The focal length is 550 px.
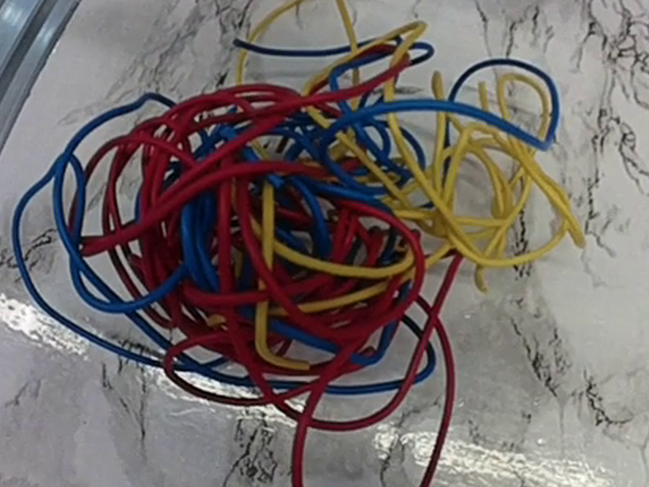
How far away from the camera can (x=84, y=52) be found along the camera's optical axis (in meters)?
0.18

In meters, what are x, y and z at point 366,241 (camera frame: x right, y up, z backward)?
(0.010, 0.001, -0.126)

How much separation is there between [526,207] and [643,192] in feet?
0.14

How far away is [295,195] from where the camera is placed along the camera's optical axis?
11.9 cm

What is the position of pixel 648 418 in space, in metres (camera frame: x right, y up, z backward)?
(0.096, -0.053, -0.138)

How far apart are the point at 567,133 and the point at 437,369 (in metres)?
0.09

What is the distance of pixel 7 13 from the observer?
7.36 inches

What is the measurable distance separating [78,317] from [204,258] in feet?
0.21

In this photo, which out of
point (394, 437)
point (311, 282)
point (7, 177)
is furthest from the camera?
point (7, 177)

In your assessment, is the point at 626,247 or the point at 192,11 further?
the point at 192,11

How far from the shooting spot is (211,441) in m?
0.14

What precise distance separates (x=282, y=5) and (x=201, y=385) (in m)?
0.13

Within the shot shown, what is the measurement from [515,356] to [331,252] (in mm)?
64

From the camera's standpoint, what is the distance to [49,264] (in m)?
0.16

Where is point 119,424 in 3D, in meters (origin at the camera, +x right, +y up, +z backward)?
(-0.059, -0.051, -0.143)

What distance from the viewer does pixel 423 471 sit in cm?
13.7

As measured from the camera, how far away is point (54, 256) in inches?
6.16

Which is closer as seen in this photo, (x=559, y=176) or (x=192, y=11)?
(x=559, y=176)

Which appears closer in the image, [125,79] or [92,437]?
[92,437]

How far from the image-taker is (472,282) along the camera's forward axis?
0.495 feet

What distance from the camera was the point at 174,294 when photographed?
4.70 inches

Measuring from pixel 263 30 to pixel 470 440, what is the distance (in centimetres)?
14.5

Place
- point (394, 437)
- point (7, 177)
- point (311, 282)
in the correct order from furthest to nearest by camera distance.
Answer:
point (7, 177) > point (394, 437) > point (311, 282)
